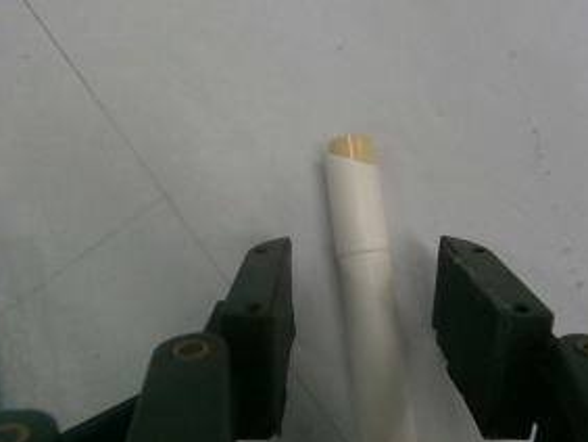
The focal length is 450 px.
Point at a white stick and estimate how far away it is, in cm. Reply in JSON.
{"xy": [359, 213], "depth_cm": 10.3}
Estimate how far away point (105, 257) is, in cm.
11.4
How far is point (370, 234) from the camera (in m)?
0.103
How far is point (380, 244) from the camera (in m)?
0.103
